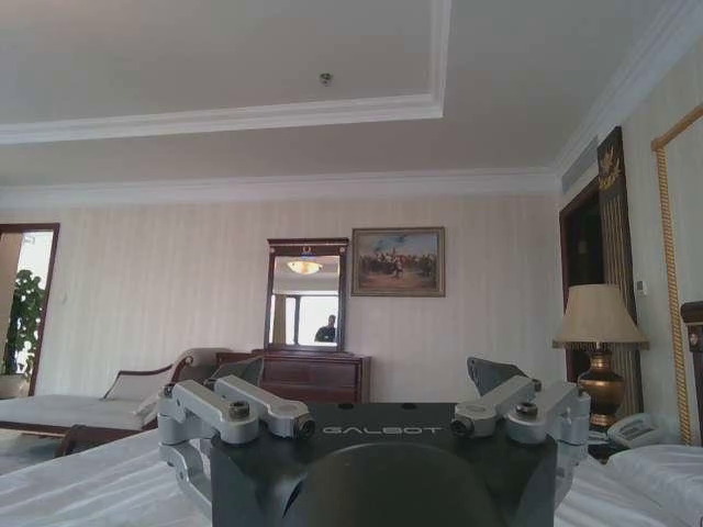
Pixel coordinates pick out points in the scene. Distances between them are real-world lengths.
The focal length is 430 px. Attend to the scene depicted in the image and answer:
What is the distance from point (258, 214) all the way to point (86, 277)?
1.817 metres

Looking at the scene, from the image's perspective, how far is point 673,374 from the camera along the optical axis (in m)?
1.861

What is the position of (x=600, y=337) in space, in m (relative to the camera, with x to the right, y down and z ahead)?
(1.196, 0.336, 2.023)

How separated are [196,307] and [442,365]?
7.250 ft

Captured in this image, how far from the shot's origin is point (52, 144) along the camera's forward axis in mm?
3385

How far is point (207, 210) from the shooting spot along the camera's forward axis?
4048 mm

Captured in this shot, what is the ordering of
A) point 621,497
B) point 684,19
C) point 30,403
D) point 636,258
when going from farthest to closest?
point 30,403
point 636,258
point 684,19
point 621,497

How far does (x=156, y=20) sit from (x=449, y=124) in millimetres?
1849

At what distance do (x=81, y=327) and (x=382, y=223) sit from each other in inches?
117.72

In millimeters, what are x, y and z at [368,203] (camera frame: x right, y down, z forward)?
(188, -553, 3787)

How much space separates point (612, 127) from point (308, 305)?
8.214 feet

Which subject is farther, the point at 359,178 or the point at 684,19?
the point at 359,178

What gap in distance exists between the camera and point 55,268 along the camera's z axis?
13.818 feet

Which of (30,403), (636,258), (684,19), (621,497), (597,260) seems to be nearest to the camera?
(621,497)

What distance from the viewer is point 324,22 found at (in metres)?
2.169

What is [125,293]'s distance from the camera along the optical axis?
4.034 m

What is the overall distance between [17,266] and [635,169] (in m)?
5.461

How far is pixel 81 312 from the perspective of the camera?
407.4cm

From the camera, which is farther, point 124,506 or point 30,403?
point 30,403

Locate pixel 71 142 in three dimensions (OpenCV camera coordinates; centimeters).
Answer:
(-214.3, -97.1, 332.7)

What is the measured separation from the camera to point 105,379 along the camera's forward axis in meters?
3.905

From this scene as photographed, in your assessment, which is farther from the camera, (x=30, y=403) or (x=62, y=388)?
(x=62, y=388)

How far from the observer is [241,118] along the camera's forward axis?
303.3 centimetres
